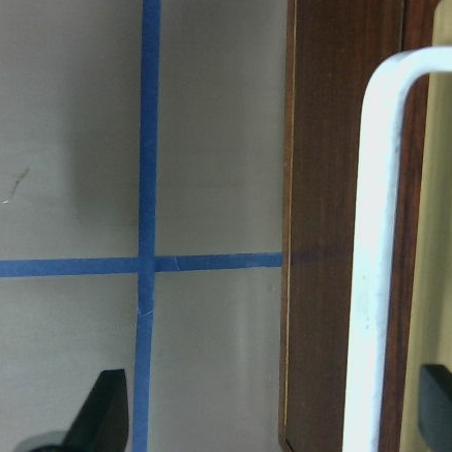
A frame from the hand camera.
By my estimate, the white handle is six inches from the camera.
To bring the tool in line with the white handle, nudge it right.
